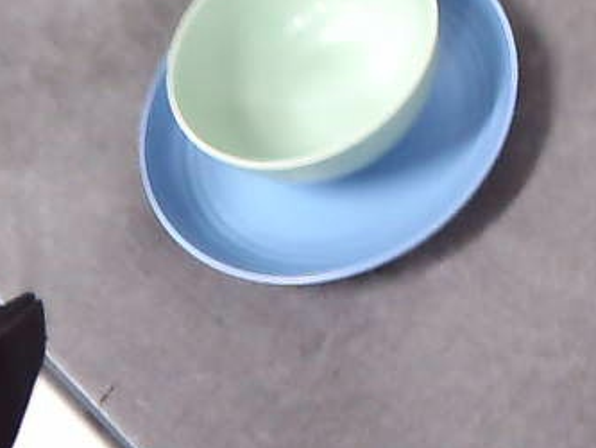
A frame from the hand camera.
Q1. Based on the image, should the gripper go left or right to approach the green bowl near (299, 60)?
A1. left

Q2. Would the blue plate near (260, 230) come within reach after the fingertips travel 10 centimetres straight toward it?
A2. no

Q3. In the displayed image, does the blue plate near (260, 230) lie down or up relative to the green bowl near (299, 60)?
A3. down

